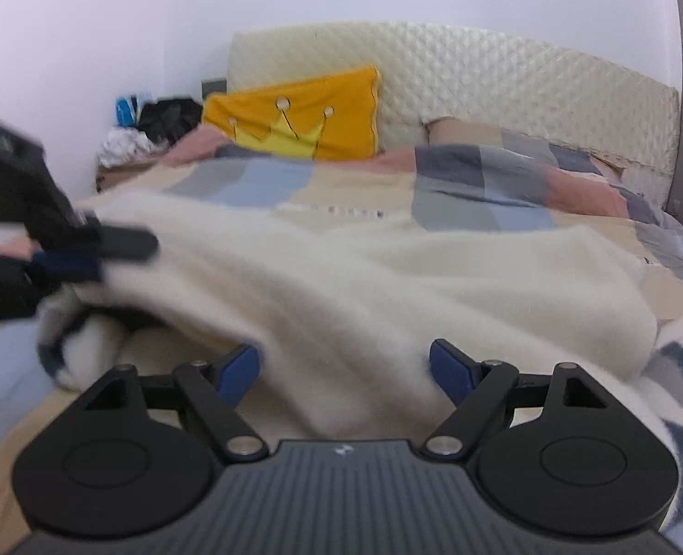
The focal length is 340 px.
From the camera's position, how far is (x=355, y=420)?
0.136 metres

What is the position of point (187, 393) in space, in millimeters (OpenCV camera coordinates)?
(-37, 28, 74)

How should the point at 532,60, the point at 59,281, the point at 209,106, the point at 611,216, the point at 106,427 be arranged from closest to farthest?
the point at 106,427
the point at 59,281
the point at 611,216
the point at 532,60
the point at 209,106

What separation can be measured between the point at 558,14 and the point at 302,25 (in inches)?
36.62

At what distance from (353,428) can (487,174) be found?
0.732m

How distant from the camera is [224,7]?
104.9cm

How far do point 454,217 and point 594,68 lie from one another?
0.886 metres

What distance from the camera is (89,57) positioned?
84.9cm

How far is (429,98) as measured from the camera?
3.145 feet

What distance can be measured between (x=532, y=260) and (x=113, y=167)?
134.0cm

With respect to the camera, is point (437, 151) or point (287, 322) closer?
point (287, 322)

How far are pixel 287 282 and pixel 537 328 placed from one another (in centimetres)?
18.4

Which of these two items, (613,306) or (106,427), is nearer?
(106,427)

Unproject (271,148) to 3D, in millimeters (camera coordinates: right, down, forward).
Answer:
(-207, -376, 940)

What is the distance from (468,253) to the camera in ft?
0.967

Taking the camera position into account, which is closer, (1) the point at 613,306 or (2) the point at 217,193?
(1) the point at 613,306

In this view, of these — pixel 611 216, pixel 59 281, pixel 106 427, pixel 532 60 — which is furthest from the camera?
pixel 532 60

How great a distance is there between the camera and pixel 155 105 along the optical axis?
1.134 metres

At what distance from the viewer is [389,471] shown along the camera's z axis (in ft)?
0.166

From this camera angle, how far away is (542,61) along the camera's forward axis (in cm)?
79.9

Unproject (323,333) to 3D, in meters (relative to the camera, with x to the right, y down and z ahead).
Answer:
(-0.007, 0.023, 0.139)

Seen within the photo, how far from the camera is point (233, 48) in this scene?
1.057 m

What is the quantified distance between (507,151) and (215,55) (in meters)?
1.213
